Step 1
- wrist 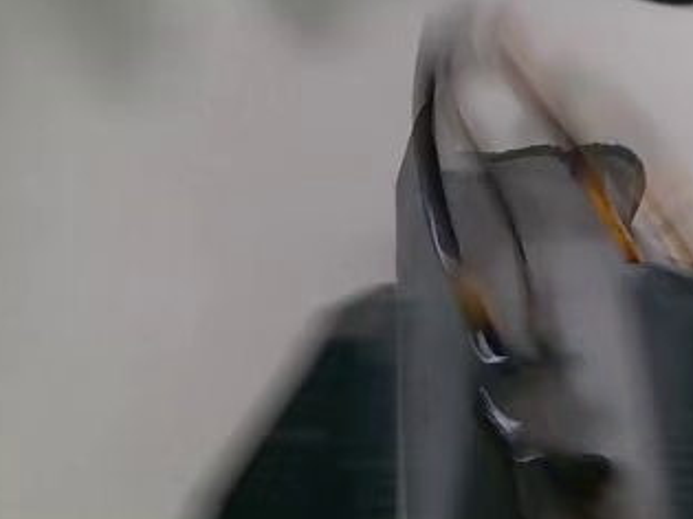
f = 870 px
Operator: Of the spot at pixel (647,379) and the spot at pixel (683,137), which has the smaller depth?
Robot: The spot at pixel (647,379)
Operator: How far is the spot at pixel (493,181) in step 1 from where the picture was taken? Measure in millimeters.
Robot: 187mm
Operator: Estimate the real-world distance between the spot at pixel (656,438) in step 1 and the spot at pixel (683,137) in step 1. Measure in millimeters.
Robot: 182mm
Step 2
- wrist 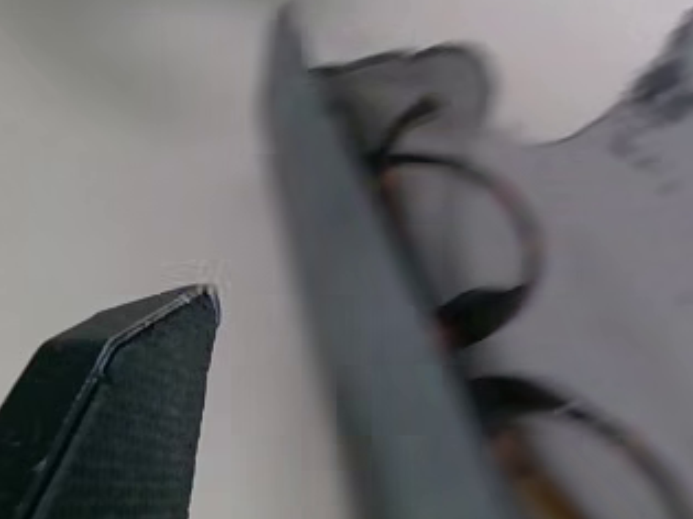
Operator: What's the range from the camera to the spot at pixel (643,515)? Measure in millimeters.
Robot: 134mm
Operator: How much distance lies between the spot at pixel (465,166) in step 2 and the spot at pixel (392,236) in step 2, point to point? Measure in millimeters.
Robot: 53mm
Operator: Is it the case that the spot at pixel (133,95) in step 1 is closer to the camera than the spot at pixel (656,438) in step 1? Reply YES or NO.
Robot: NO
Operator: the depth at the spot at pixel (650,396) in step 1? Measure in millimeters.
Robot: 88mm
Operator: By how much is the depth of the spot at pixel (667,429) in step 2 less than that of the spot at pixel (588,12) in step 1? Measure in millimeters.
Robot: 141mm
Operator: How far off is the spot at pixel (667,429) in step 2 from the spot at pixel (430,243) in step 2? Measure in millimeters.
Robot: 58mm
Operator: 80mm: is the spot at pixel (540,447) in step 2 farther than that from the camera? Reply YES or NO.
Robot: YES
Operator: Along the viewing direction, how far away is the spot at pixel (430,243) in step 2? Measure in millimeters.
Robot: 175mm
